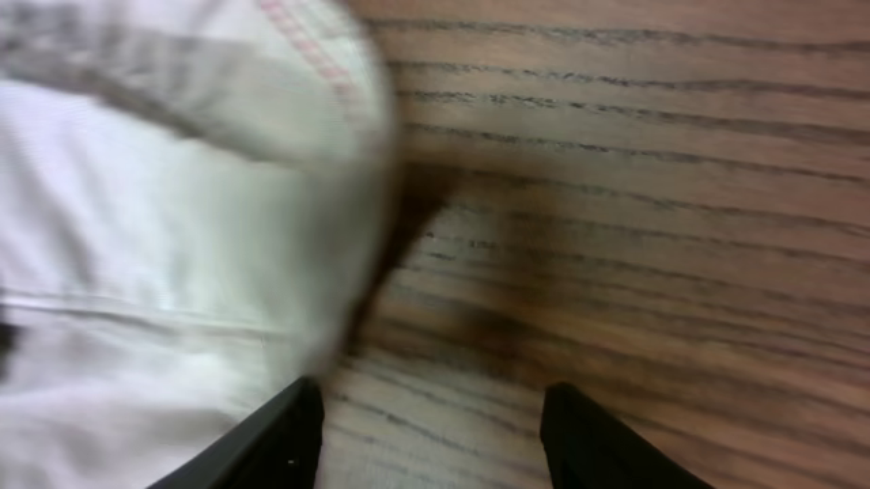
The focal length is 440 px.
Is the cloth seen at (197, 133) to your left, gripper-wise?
Yes
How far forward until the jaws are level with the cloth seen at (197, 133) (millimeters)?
Still 46 mm.
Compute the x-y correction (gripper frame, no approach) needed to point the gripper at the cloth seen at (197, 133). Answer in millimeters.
Move the gripper 62 mm left and 49 mm up.
